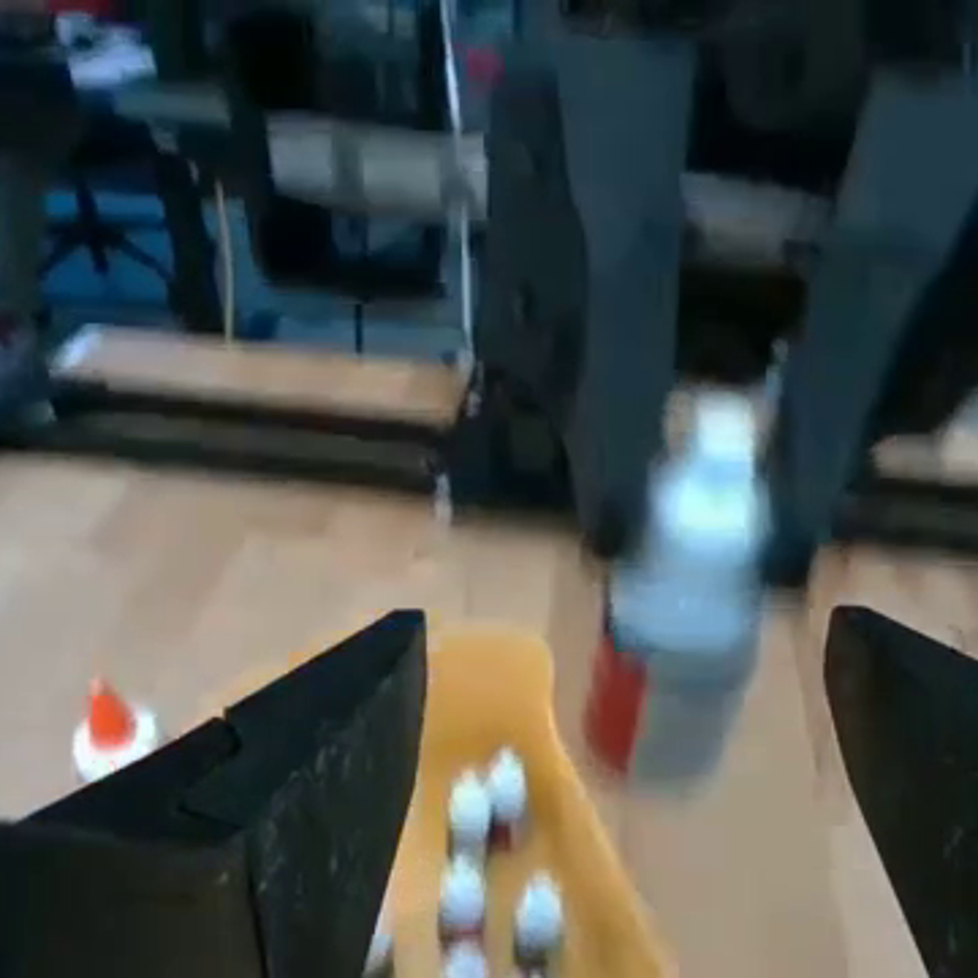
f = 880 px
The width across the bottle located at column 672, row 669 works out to 1.6 cm.
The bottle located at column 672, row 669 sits 9.2 cm from the camera.
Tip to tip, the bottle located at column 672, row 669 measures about 4.6 cm.
